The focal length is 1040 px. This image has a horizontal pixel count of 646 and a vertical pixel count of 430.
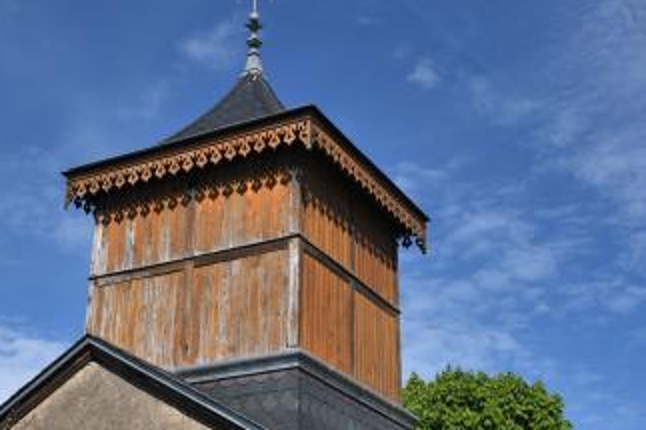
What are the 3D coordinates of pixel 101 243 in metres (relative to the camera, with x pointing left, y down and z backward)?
(3.46, 0.44, -15.97)

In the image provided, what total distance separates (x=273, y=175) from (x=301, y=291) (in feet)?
5.97

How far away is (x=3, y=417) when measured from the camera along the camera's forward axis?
1323 cm

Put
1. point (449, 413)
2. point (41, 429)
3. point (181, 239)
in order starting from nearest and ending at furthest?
point (41, 429) < point (181, 239) < point (449, 413)

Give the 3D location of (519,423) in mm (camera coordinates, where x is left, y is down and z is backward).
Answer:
(-5625, 6024, -30287)

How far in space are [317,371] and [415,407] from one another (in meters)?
17.1

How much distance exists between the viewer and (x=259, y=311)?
14.3m

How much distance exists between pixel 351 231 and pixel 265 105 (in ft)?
8.65

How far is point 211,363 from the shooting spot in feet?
46.9

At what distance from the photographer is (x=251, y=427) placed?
11247 mm

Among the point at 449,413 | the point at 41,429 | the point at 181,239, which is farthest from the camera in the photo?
the point at 449,413

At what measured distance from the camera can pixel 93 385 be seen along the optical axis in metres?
12.9

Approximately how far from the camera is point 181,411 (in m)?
12.1

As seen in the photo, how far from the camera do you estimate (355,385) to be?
590 inches

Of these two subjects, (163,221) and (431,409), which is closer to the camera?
(163,221)

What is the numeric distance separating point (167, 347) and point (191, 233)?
1734 mm

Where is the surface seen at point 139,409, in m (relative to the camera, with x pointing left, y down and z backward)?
(2.23, 2.35, -12.40)

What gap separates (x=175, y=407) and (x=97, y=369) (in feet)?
4.70

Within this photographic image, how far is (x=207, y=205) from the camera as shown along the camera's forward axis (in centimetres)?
1533

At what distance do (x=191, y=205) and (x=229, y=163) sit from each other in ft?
2.87

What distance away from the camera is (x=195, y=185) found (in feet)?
50.8

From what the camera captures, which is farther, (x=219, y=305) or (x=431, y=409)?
(x=431, y=409)

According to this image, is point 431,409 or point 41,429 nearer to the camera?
point 41,429
